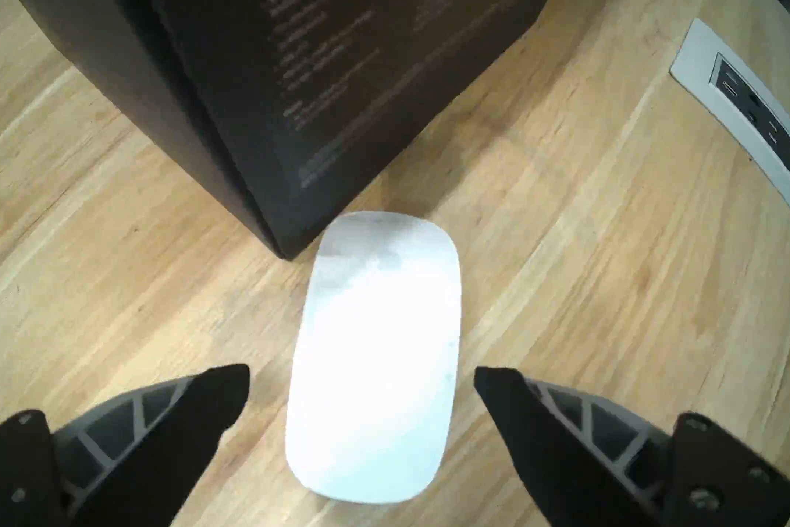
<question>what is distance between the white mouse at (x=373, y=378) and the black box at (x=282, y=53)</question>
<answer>Roughly 10.1 cm</answer>
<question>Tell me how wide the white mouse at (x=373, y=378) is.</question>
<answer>Roughly 5.8 cm</answer>
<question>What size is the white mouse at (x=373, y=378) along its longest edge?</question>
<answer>Roughly 11.1 cm</answer>
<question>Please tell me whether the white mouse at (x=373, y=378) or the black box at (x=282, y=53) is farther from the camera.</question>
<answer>The white mouse</answer>
